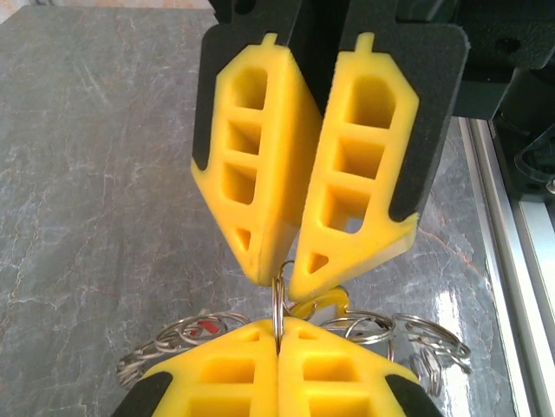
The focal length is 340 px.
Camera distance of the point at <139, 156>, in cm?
37 cm.
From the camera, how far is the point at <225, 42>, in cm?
9 cm.
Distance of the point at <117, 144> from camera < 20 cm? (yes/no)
No.
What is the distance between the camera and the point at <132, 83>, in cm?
45 cm.
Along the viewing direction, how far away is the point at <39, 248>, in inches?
12 in.
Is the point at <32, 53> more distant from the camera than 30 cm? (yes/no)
Yes.
